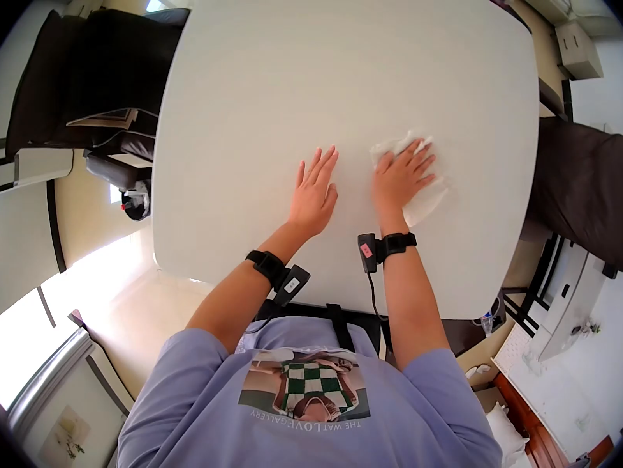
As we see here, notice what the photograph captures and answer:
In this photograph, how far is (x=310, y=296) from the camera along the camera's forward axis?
54.7 centimetres

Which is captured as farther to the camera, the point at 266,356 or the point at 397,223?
the point at 397,223

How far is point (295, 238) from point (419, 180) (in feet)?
0.914

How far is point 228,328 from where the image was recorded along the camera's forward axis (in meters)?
0.298

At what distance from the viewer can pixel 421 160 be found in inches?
16.96

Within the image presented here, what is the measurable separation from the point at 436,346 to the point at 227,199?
88.9 centimetres

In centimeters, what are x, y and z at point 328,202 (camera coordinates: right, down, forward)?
(2.8, -5.2, 39.7)

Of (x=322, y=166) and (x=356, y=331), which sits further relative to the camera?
(x=356, y=331)

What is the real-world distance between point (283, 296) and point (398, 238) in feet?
0.694

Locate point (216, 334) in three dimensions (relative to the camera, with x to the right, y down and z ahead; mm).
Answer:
(-129, 137, 287)

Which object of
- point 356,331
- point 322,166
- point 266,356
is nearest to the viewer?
point 266,356

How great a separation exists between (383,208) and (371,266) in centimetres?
10.8

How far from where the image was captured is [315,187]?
38.8cm

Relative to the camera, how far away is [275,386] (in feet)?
0.671

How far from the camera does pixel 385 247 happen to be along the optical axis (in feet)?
1.315

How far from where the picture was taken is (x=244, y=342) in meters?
0.422

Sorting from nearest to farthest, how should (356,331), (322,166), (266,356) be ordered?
(266,356), (322,166), (356,331)

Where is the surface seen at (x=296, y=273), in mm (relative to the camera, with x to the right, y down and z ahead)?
(-24, 62, 374)

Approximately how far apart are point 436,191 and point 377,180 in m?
0.143

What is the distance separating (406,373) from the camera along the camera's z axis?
260 millimetres

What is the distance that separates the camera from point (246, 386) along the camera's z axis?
0.645 feet

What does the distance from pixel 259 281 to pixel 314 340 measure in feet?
0.512
